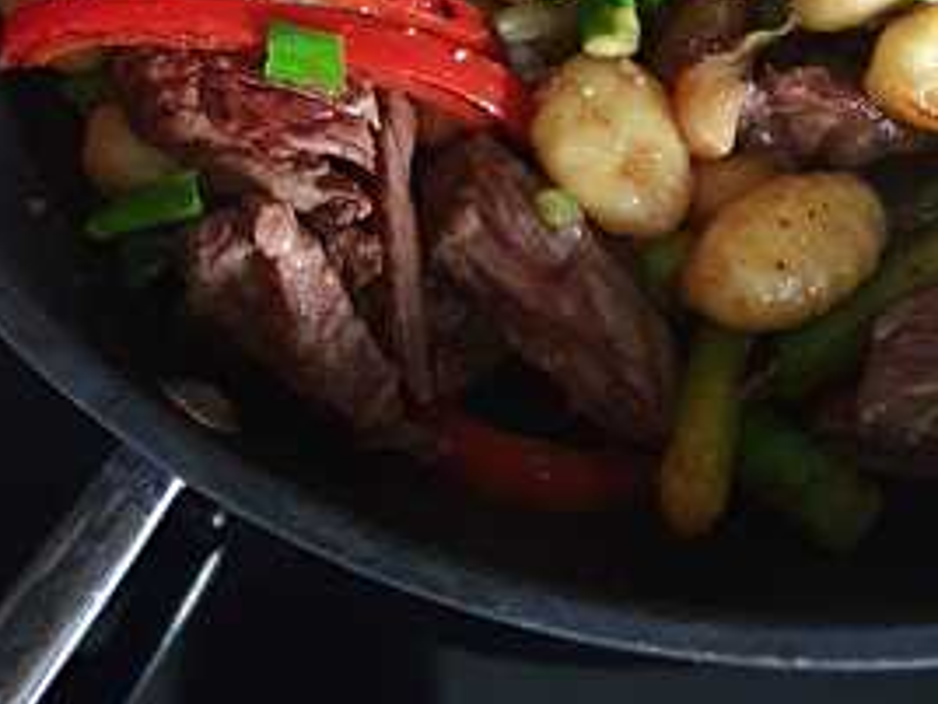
In the real world, the longest dimension of the red bell pepper strip at (x=253, y=29) is about 7.7 centimeters.
The real-world width of the gnocchi at (x=785, y=250) is close to 2.0 centimeters.
Lengthwise, the green onion slice at (x=148, y=208) comes in at around 1.8 centimeters.
Along its longest axis, the gnocchi at (x=785, y=250) measures 3.1 centimeters.
